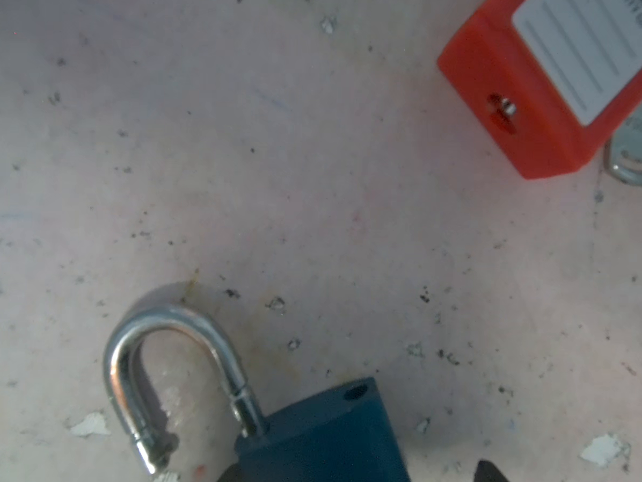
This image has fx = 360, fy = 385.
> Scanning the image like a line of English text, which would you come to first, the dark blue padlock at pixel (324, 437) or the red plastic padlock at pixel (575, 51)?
the dark blue padlock
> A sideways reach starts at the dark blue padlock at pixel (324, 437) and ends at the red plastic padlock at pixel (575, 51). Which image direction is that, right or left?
right
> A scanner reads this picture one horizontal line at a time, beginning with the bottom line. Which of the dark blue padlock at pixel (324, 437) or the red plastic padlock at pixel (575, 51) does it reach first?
the dark blue padlock
